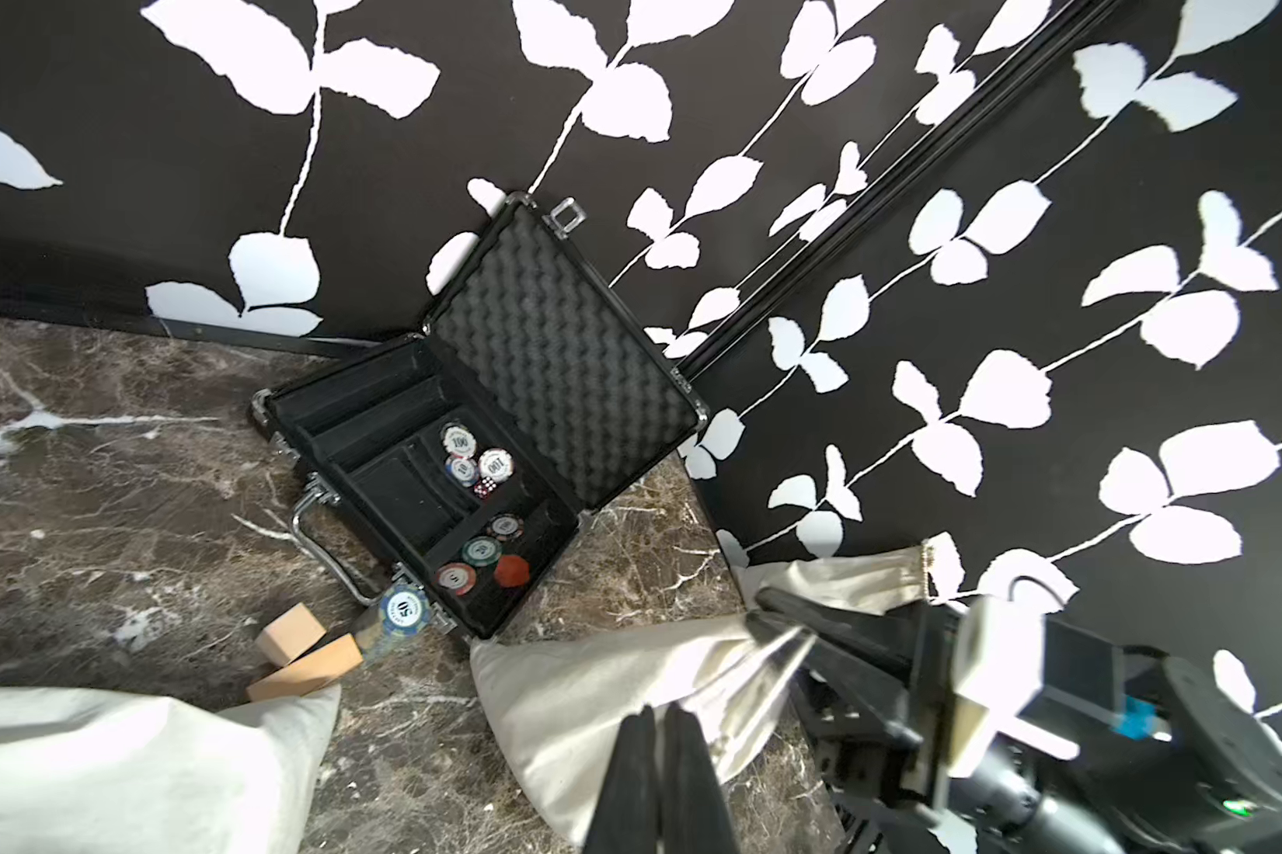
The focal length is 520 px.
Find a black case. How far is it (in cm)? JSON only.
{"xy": [529, 359], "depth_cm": 61.0}
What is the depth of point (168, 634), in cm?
36.8
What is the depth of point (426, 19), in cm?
38.6
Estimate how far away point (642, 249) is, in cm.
70.1
